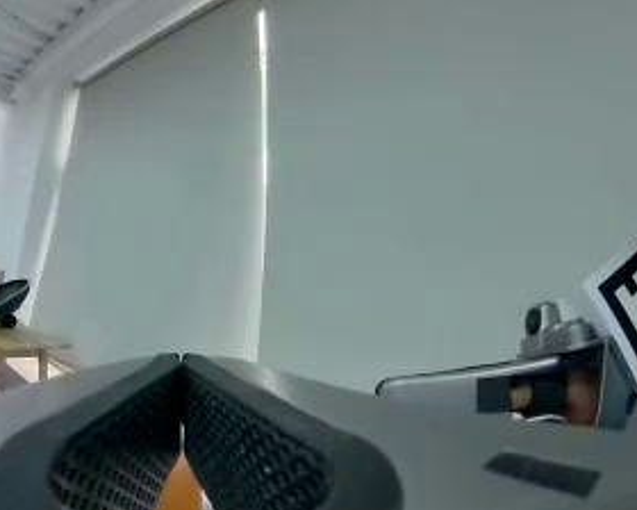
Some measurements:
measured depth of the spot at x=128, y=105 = 1.684 m
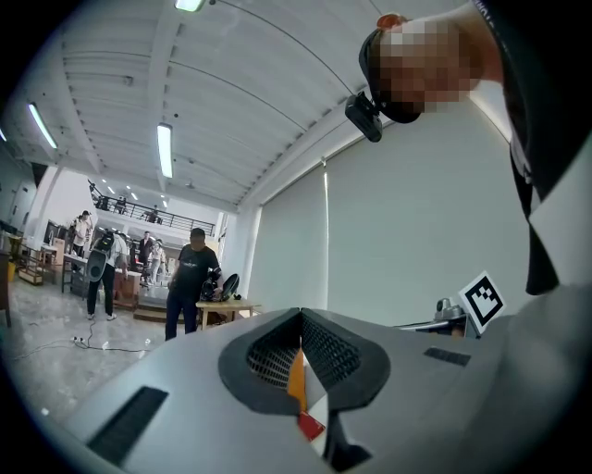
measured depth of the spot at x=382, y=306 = 0.869 m
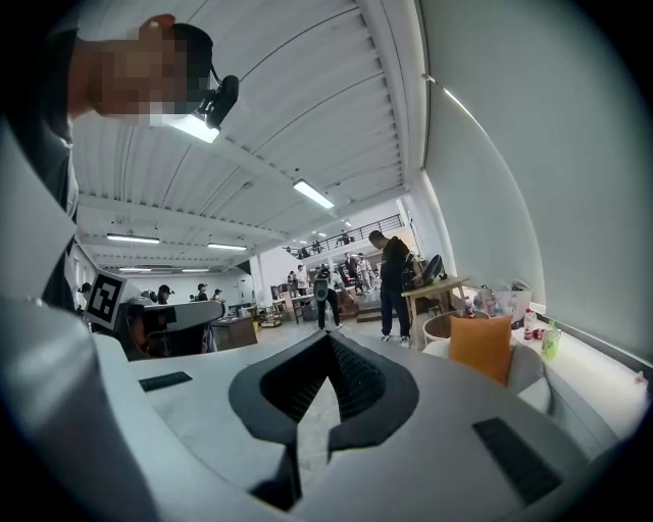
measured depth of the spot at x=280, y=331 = 3.797 m
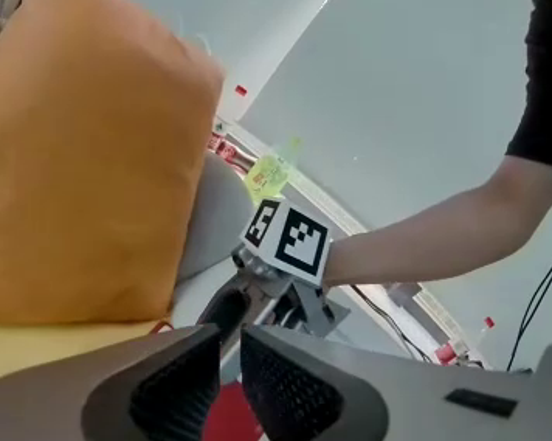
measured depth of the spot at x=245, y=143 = 0.752 m
